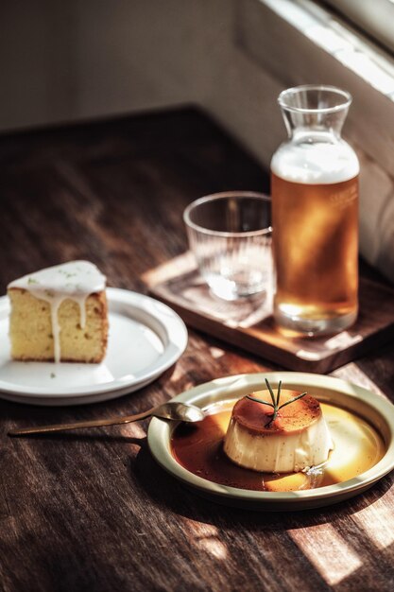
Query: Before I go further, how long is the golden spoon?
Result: 13.3cm
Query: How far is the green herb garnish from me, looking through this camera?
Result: 102.0cm
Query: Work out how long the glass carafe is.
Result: 18.3cm
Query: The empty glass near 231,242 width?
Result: 6.7cm
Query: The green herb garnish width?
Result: 3.8cm
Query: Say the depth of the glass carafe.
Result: 112.3cm
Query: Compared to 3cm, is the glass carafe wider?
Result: yep
